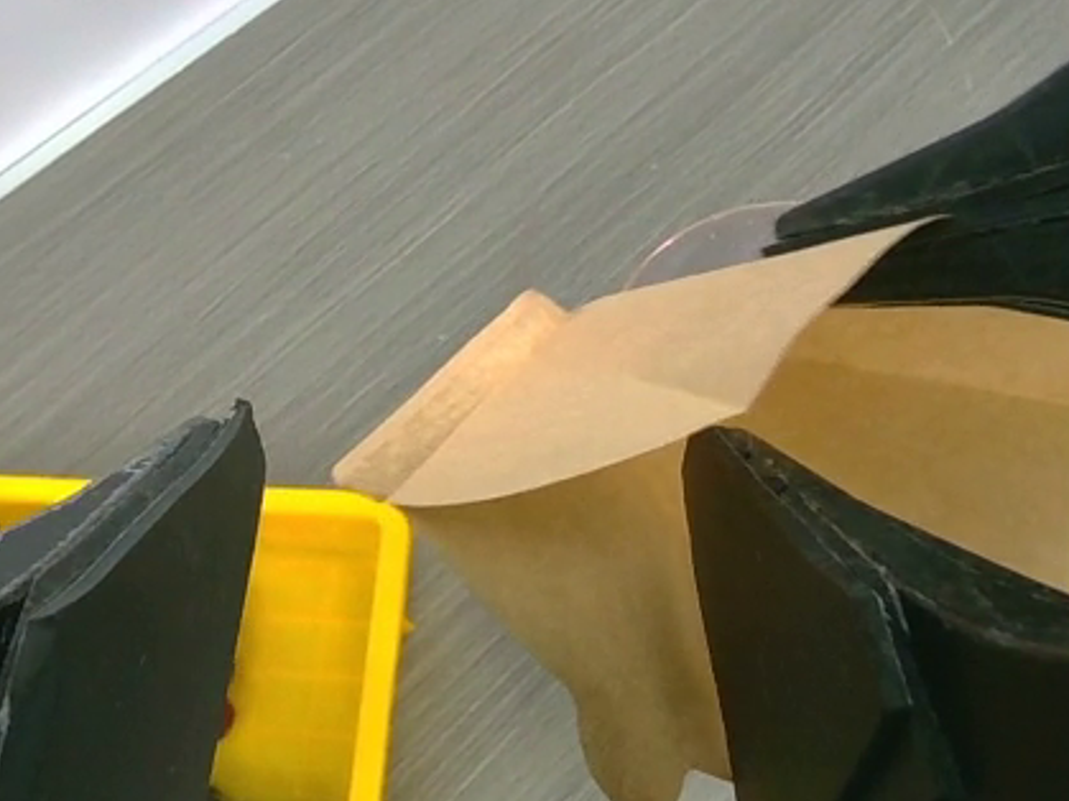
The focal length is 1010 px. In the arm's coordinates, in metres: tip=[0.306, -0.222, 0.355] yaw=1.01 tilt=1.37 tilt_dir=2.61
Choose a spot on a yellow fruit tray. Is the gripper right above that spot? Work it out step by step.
Yellow fruit tray: at (322, 623)
Where the gripper would land: (587, 718)
Offset right in the image ≈ -0.123 m
Offset up in the image ≈ 0.045 m
Image right, in the arm's axes = (cos(yaw), sin(yaw)) = (cos(1.01), sin(1.01)) = (0.532, 0.847)
Image up, in the arm's axes = (-sin(yaw), cos(yaw)) = (-0.847, 0.532)
Move = offset right × image right + offset up × image up = -0.123 × (0.532, 0.847) + 0.045 × (-0.847, 0.532) = (-0.104, -0.080) m
Goal = tip + move = (0.306, -0.222) + (-0.104, -0.080) = (0.202, -0.302) m
Distance to move = √((-0.104)² + (-0.080)²) = 0.131 m
Lined up (within 0.02 m)? 0.131 ≥ 0.02, so no
